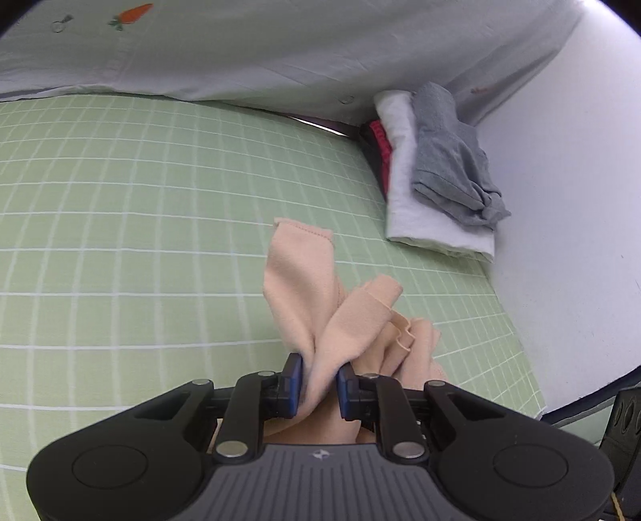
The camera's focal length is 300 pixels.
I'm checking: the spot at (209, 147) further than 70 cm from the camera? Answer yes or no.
no
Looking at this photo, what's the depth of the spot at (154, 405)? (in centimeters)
7 cm
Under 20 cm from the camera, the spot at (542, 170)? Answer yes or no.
no
